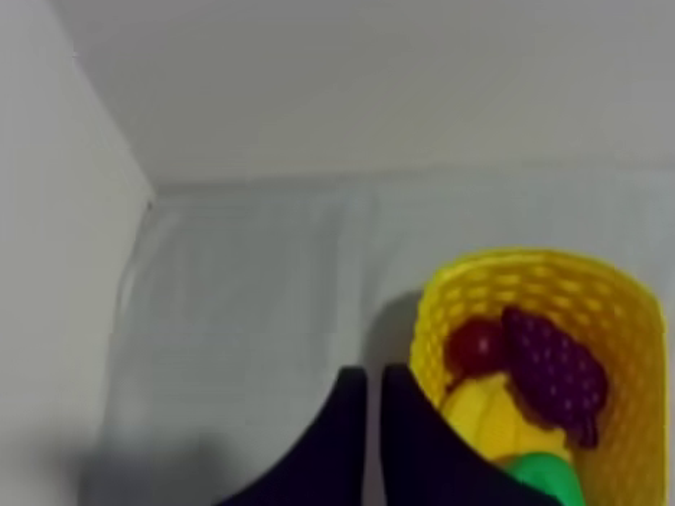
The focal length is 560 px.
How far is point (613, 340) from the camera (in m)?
0.431
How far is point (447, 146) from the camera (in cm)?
59.6
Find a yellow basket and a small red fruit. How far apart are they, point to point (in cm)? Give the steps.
Yellow basket: at (564, 286), depth ≈ 44.5 cm
Small red fruit: at (476, 340), depth ≈ 46.5 cm
Gap across the image ≈ 8.6 cm
Depth gap = 46.5 − 44.5 = 2.0 cm
Straight-line distance = √(gap across the image² + depth gap²) = √(8.6² + 2.0²) = 8.8 cm
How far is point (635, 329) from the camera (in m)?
0.407
